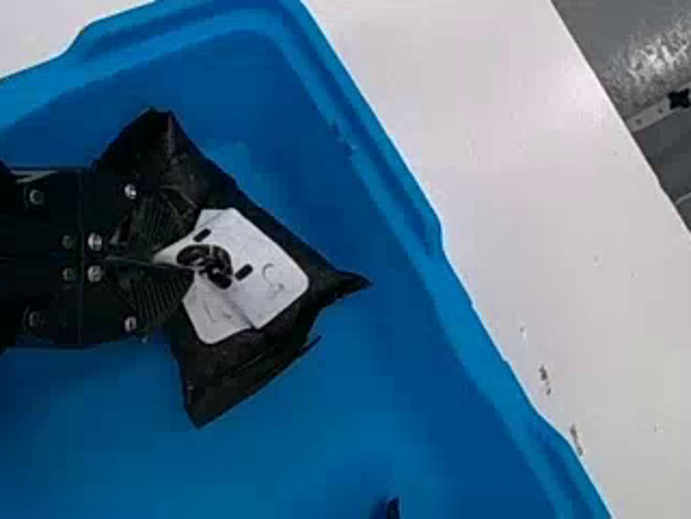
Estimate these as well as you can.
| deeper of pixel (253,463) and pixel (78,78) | pixel (253,463) |
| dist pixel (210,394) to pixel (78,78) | 124 millimeters |
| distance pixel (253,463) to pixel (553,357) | 170 millimeters |
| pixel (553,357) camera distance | 262 millimeters |
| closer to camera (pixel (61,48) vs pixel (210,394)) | pixel (210,394) |
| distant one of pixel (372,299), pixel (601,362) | pixel (601,362) |
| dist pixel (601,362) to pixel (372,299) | 150 millimeters |
